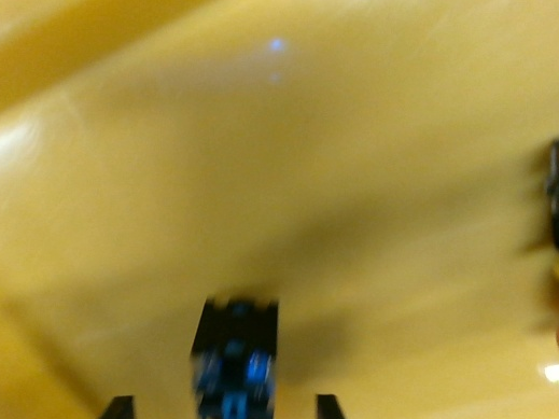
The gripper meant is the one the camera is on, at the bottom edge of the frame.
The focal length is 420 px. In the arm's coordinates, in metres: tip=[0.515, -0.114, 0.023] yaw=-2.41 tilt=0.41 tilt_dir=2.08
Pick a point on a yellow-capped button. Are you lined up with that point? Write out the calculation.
Yellow-capped button: at (236, 396)
Where the gripper would land: (224, 410)
Gap right in the image: about 0.006 m
Gap up in the image: about 0.016 m
Image right, in the arm's axes = (cos(yaw), sin(yaw)) = (cos(-2.41), sin(-2.41)) = (-0.744, -0.668)
Image up, in the arm's axes = (-sin(yaw), cos(yaw)) = (0.668, -0.744)
Move = gap right * image right + gap up * image up = 0.006 * (-0.744, -0.668) + 0.016 * (0.668, -0.744) = (0.006, -0.016) m
Target = tip + move = (0.515, -0.114) + (0.006, -0.016) = (0.521, -0.130) m
Length of the move = sqrt(0.006^2 + (-0.016)^2) = 0.017 m
Lined up (within 0.02 m)? 0.017 < 0.02, so yes
